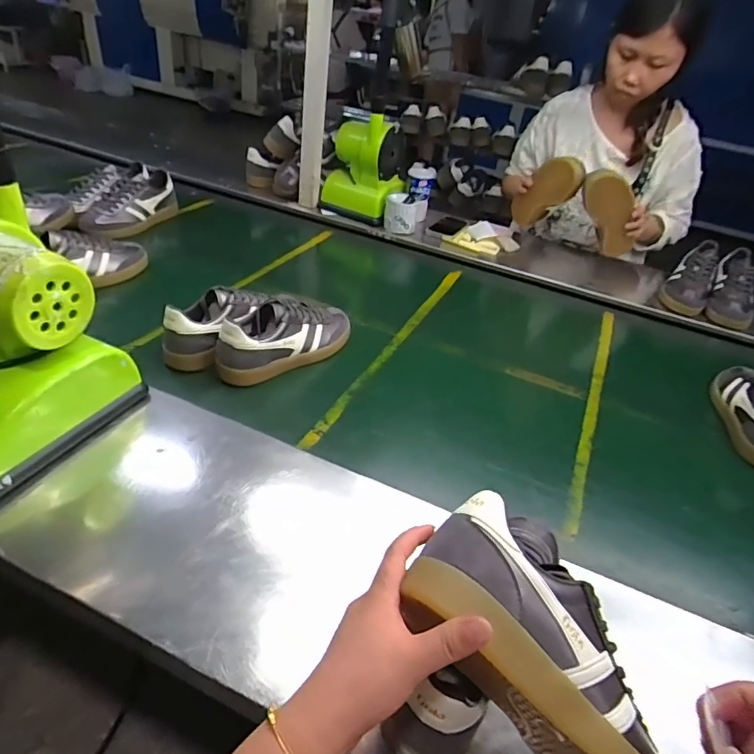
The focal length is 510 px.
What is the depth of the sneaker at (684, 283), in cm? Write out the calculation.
Opposite edges: (708, 239), (683, 316)
Physical size across the line of sight: about 18.6 cm
Size in pixels = sqrt((708 - 683)^2 + (316 - 239)^2) = 81 px
Depth = focal length * physical size / size in pixels = 510 * 18.6 / 81 = 117.1 cm
